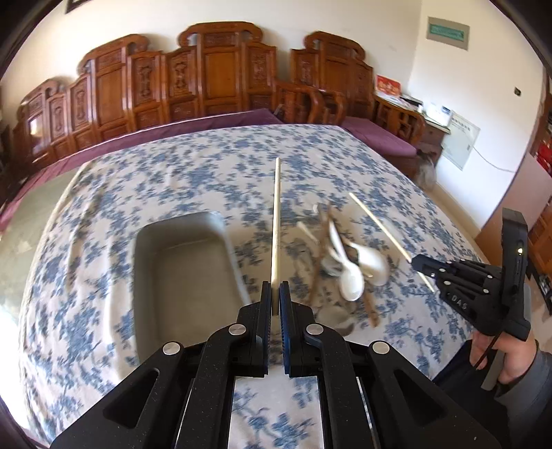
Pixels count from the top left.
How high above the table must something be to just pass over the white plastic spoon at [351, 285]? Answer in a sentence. The top of the white plastic spoon at [351, 285] is 3.1 cm above the table.
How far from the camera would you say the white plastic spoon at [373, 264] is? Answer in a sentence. From where the picture was taken, the white plastic spoon at [373, 264] is about 27.7 cm away.
